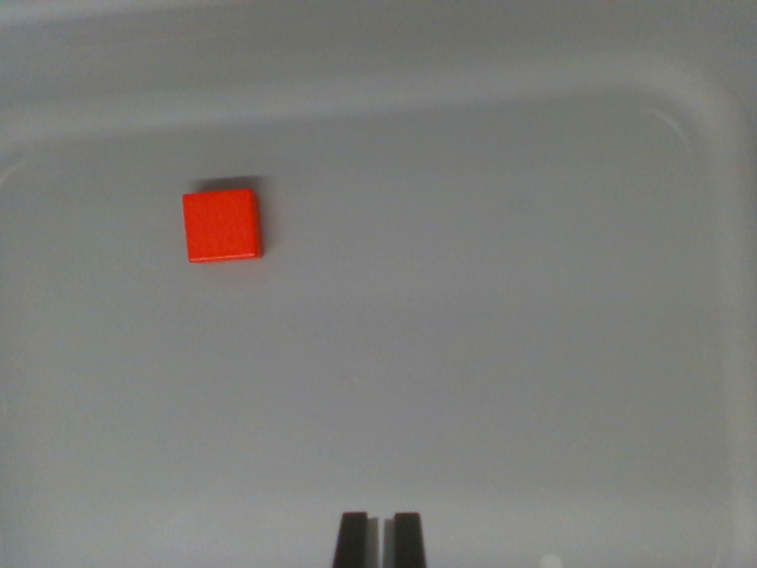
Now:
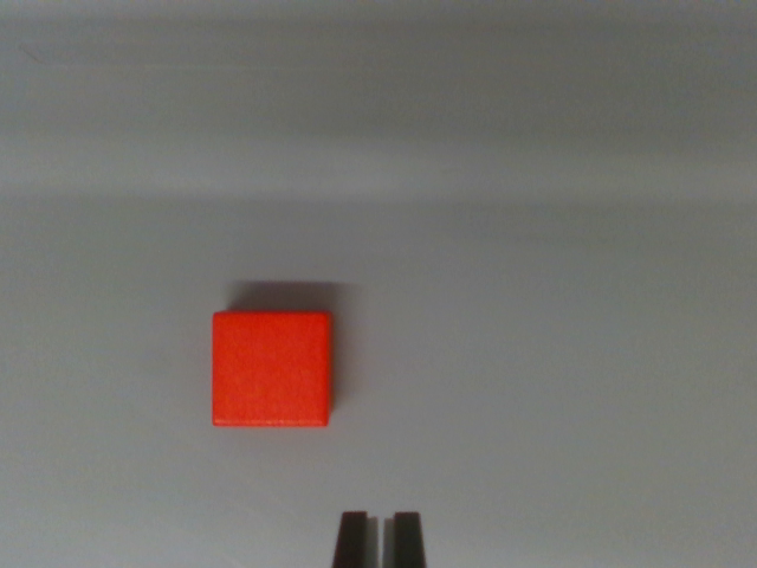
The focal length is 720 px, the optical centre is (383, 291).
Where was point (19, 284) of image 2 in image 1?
[63, 195]
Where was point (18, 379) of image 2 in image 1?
[67, 254]
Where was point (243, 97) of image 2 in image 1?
[190, 66]
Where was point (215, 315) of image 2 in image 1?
[184, 196]
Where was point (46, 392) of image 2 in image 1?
[86, 260]
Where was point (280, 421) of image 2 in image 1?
[229, 256]
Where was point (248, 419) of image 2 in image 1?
[209, 256]
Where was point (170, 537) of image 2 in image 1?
[171, 342]
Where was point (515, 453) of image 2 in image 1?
[378, 269]
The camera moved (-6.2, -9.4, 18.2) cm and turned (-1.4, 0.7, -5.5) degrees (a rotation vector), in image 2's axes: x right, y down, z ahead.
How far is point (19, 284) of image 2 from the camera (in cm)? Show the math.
Same point in image 1: (63, 195)
Lens distortion: small
With the camera's turn undone = (63, 195) rotated by (1.4, -0.7, 5.5) degrees = (63, 145)
Parallax in y = 145 - 284 = -139 px
Pixels from centre = 145 - 291 = -146 px
Depth = (focal length * move down - pixels from centre * move ahead) / parallax = (720 * (-9.4) - (-146) * 18.2) / (-139) = (-6768 - (-2657.2)) / (-139) = -4110.8 / (-139) = 29.6 cm
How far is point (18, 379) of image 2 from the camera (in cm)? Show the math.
Same point in image 1: (67, 254)
Lens distortion: small
With the camera's turn undone = (67, 254) rotated by (1.4, -0.7, 5.5) degrees = (62, 205)
Parallax in y = 205 - 379 = -174 px
Pixels from centre = 205 - 291 = -86 px
Depth = (focal length * move down - pixels from centre * move ahead) / parallax = (720 * (-9.4) - (-86) * 18.2) / (-174) = (-6768 - (-1565.2)) / (-174) = -5202.8 / (-174) = 29.9 cm
